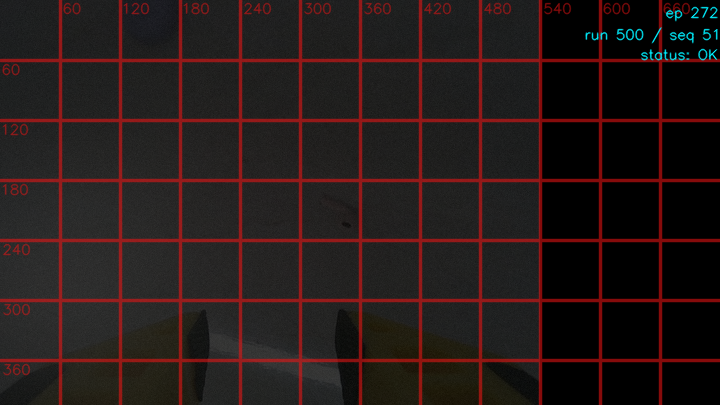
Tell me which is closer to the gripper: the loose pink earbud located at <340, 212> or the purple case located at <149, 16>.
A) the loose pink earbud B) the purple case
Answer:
A
